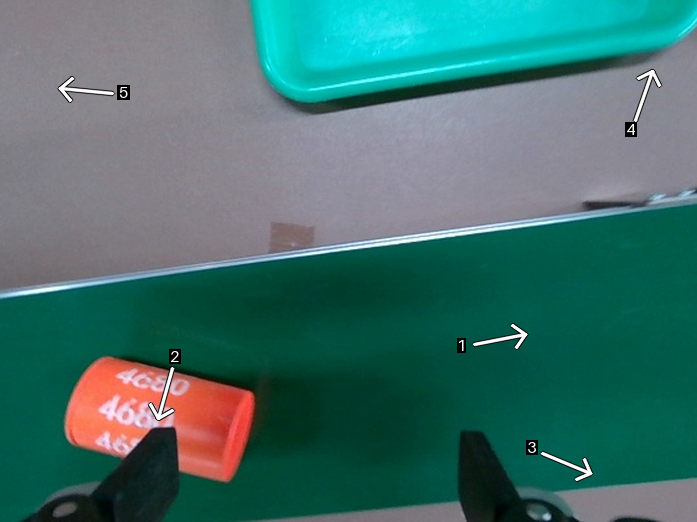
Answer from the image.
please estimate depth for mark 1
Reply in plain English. Estimated at 24.6 cm.
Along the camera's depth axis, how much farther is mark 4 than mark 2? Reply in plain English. My estimate is 6.2 cm.
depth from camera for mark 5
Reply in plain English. Estimated at 31.4 cm.
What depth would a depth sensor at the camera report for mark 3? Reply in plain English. Around 25.4 cm.
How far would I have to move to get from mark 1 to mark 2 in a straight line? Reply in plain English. Roughly 18.6 cm.
